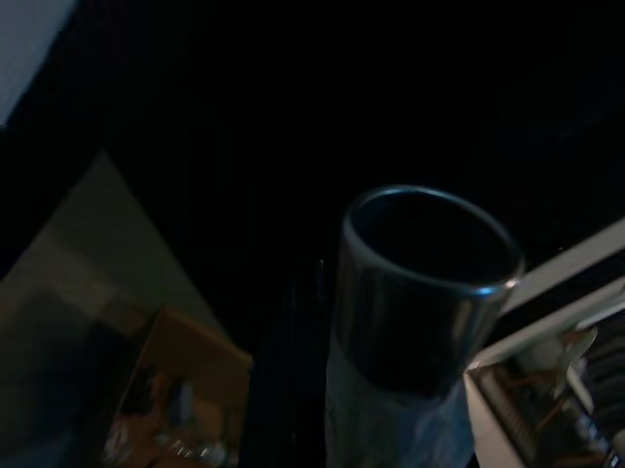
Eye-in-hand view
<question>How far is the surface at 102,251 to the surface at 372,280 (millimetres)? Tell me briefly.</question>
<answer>About 905mm.</answer>
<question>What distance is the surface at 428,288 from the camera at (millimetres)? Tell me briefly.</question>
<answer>Somewhere near 61mm.</answer>
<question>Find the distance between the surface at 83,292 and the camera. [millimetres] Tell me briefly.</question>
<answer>Roughly 767mm.</answer>
